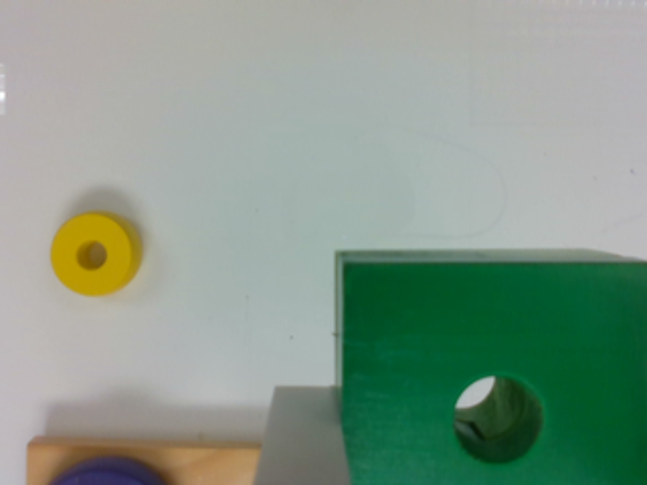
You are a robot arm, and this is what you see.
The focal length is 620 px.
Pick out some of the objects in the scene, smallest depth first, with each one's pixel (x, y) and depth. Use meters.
wooden board: [174, 463]; 0.342 m
yellow ring: [71, 261]; 0.344 m

